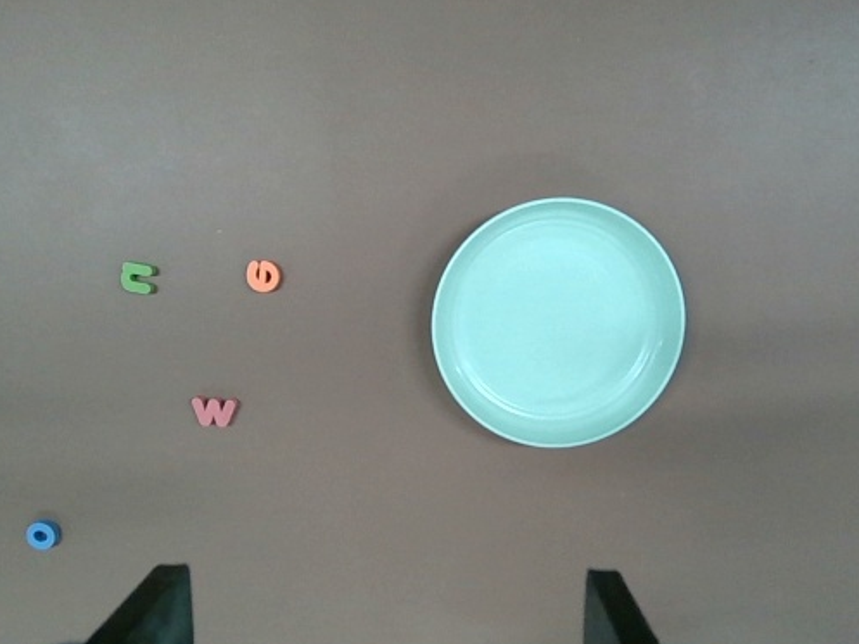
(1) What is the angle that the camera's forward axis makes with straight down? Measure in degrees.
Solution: 9
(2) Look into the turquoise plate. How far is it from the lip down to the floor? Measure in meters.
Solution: 0.02
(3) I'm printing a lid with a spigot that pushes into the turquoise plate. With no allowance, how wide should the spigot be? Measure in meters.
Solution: 0.19
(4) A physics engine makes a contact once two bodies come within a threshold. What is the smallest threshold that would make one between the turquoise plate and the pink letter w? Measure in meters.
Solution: 0.17
